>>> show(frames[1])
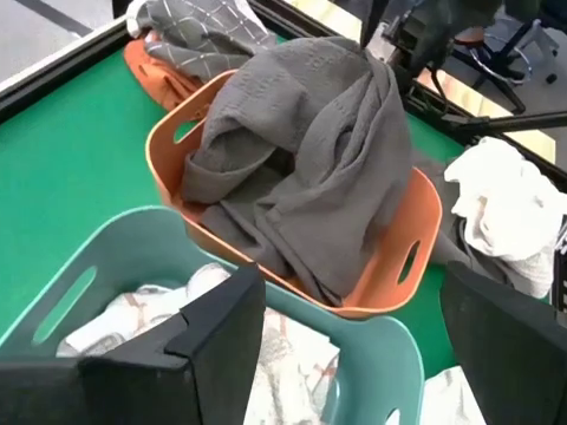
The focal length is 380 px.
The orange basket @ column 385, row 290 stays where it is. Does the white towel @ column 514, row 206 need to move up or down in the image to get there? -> down
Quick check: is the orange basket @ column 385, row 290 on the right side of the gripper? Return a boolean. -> true
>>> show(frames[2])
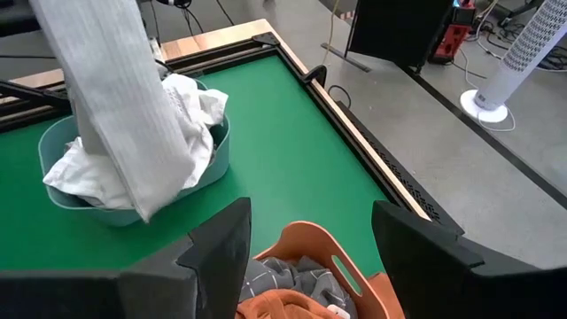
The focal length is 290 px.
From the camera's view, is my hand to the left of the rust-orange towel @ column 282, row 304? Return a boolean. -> false
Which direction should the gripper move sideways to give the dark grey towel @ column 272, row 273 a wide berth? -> right
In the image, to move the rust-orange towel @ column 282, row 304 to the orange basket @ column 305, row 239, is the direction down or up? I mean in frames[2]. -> up
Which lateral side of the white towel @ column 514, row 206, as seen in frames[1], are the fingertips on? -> left
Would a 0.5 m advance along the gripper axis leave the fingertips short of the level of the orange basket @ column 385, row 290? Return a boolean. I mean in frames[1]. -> false
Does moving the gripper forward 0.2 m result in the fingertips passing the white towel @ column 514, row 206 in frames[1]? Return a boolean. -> false
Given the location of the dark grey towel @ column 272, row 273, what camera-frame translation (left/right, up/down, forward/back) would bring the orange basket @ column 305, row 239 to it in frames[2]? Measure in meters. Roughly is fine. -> left 0.05; down 0.03; back 0.04
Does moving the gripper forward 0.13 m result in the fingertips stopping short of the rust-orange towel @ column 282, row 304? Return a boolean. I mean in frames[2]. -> true
